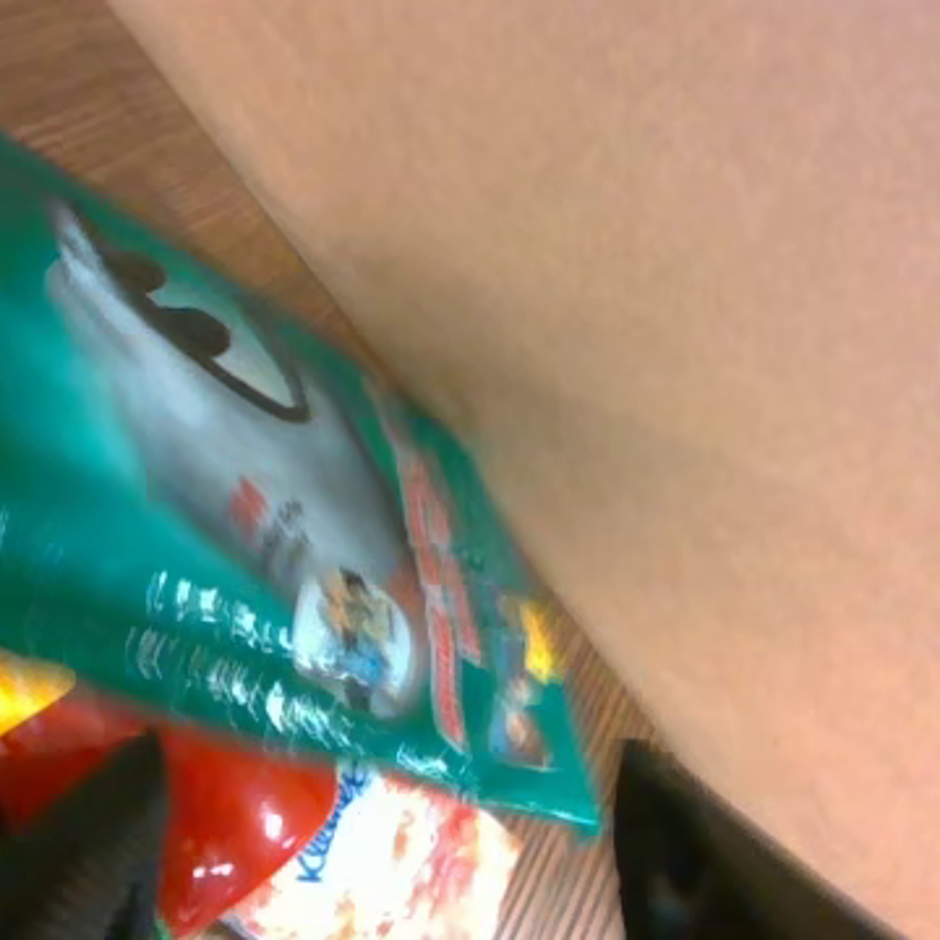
**Question:** Could you tell me the side and height adjustment to line the gripper up with the red-and-white wrapper at x=356, y=849 in centimetres?
**Answer:** 0.8 centimeters to the left and 10.4 centimeters down, roughly.

**Question:** What is the forward (approach-axis) distance from the jaw tips to the red-and-white wrapper at x=356, y=849 in centimetres?
**Answer:** 8.1 centimeters from the fingertips.

